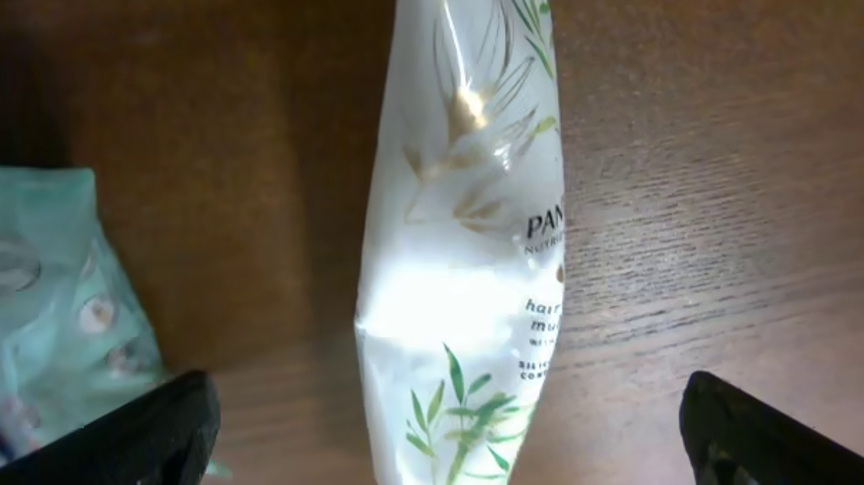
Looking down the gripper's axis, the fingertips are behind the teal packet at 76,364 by 31 millimeters.
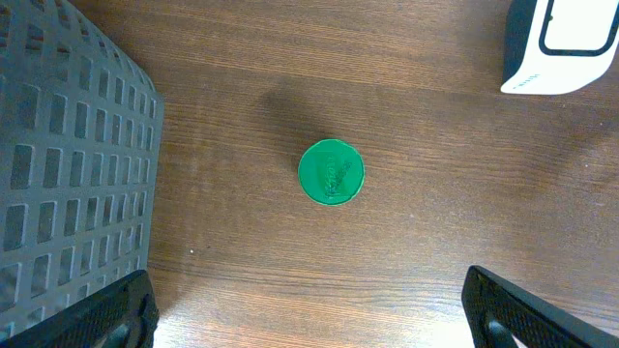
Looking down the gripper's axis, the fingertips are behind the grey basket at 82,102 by 169 millimeters.
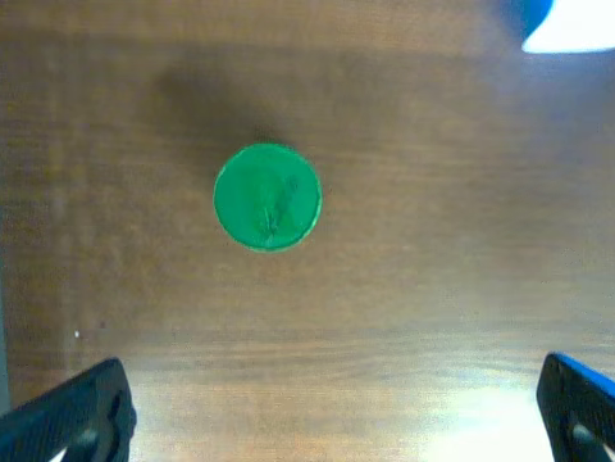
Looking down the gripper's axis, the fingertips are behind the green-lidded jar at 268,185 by 171 millimeters.
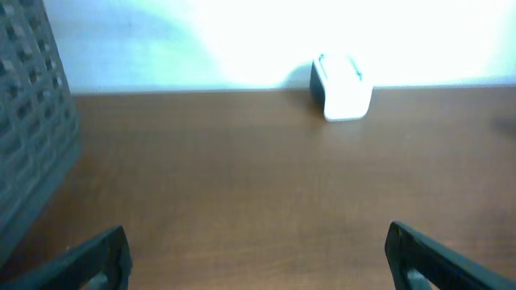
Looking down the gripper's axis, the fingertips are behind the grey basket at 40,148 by 199 millimeters.
